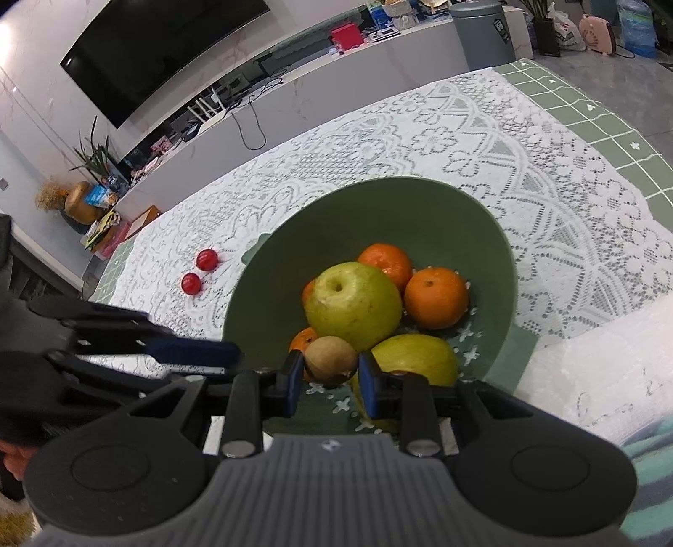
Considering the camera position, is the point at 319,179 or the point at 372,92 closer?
the point at 319,179

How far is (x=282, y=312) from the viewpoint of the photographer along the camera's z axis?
0.875ft

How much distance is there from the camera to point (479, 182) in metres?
0.29

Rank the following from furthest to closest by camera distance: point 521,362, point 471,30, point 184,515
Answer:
point 471,30 → point 521,362 → point 184,515

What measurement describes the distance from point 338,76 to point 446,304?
1.51 metres

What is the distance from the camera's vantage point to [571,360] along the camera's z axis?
169 millimetres

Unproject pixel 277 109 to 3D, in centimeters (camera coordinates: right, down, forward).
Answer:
(-27.8, -89.7, 143.8)

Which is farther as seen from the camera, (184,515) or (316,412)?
(316,412)

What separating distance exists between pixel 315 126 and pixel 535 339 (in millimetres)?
1652

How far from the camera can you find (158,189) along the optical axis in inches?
69.70

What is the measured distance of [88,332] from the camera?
13.6cm

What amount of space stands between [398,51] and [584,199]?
1417 mm

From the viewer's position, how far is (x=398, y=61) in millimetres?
1232

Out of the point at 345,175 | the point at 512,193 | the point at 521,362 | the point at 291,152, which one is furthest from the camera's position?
the point at 291,152

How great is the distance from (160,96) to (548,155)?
6.767ft

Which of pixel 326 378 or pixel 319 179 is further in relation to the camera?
pixel 319 179

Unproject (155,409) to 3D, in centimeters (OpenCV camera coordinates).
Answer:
(-4.9, 3.5, 7.3)

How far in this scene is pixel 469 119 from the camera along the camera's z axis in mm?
362

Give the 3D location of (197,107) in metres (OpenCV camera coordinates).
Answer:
(-0.803, -1.053, 1.558)

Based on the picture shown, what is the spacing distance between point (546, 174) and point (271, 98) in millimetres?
1497

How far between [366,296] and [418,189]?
9.3 centimetres

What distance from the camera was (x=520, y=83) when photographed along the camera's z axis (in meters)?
0.36

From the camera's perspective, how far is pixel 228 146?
158.2 centimetres
